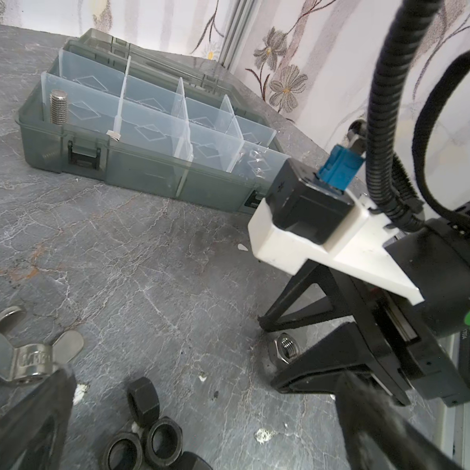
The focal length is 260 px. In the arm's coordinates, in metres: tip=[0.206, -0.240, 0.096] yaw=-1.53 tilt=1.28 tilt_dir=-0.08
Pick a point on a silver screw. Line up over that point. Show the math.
Silver screw: pixel (58, 96)
Spot straight below the gripper: (152, 426)
Offset right in the picture ≈ -0.127 m
Offset up in the picture ≈ 0.217 m
Picture right, in the arm's axes = (cos(yaw), sin(yaw)) = (cos(-1.53), sin(-1.53)) = (0.041, -0.999)
Picture up, in the arm's axes = (-sin(yaw), cos(yaw)) = (0.999, 0.041)
Move = offset right × picture right + offset up × picture up = -0.127 × (0.041, -0.999) + 0.217 × (0.999, 0.041) = (0.212, 0.136) m
Goal = tip + move = (0.206, -0.240) + (0.212, 0.136) = (0.418, -0.104) m
Length of the move = √(0.212² + 0.136²) = 0.252 m
Lined up before the move (within 0.02 m)? 0.252 ≥ 0.02, so no
